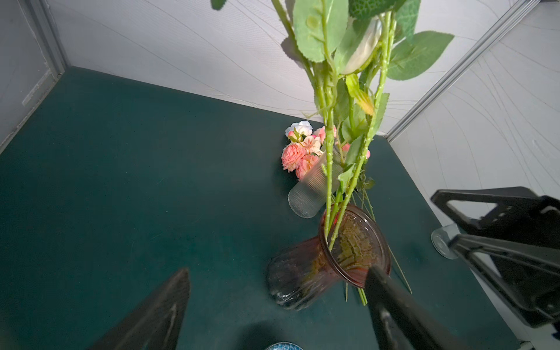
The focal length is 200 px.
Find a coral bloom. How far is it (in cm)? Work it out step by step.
Pixel: (292, 153)
Edge pixels: (284, 169), (299, 144)
Span in the image = √((299 - 284)² + (169 - 144)²) = 29 px
Actual span ≈ 7.4 cm
Depth = focal length × actual span / span in the image = 200 × 7.4 / 29 = 51.0 cm
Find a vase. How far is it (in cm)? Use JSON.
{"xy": [308, 267], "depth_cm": 27.7}
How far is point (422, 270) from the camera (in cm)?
52.6
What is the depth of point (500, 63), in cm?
61.8
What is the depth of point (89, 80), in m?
0.49
